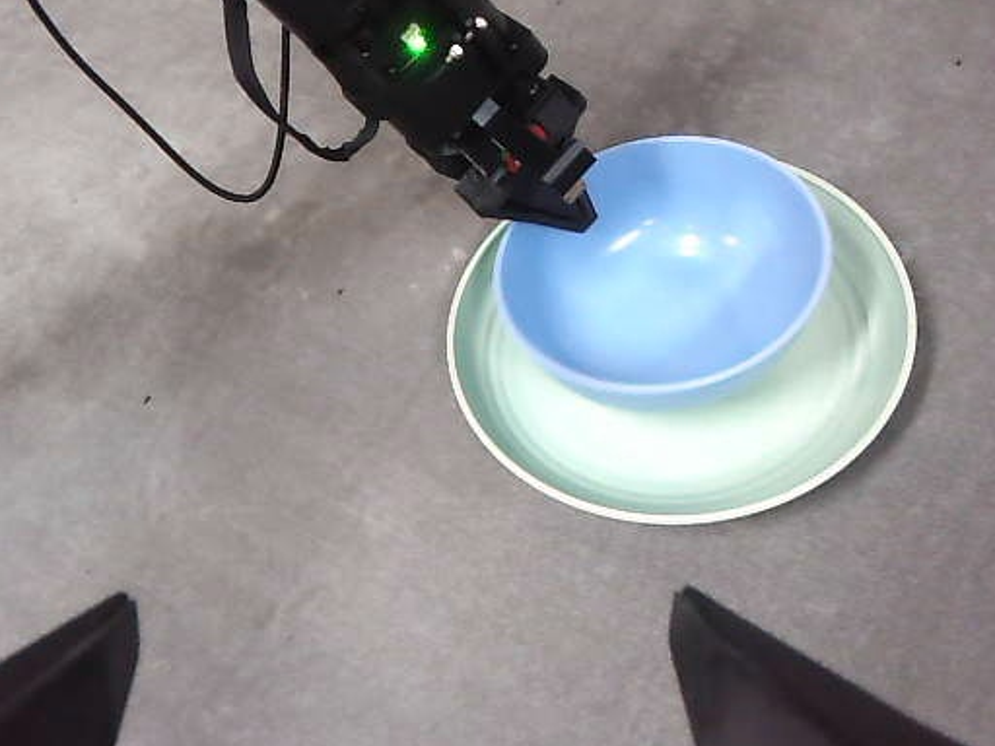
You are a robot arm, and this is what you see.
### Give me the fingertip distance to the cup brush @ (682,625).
I can't see the cup brush here.

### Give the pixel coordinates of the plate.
(700,459)

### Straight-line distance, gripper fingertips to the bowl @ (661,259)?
My estimate: 34.9 centimetres.

